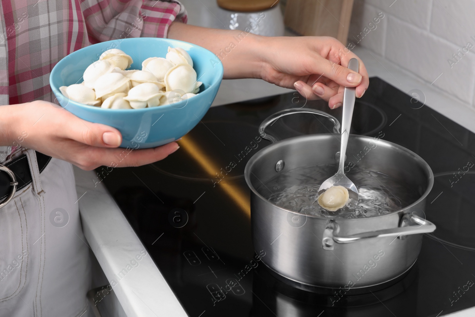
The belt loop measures 1.0 centimetres across.
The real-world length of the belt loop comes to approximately 5.7 centimetres.
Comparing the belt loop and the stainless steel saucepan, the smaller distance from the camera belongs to the stainless steel saucepan.
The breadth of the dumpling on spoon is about 3.6 centimetres.
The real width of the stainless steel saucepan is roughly 19.5 centimetres.
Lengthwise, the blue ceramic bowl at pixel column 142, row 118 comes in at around 17.7 centimetres.
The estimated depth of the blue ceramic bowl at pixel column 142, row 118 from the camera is 71.0 centimetres.
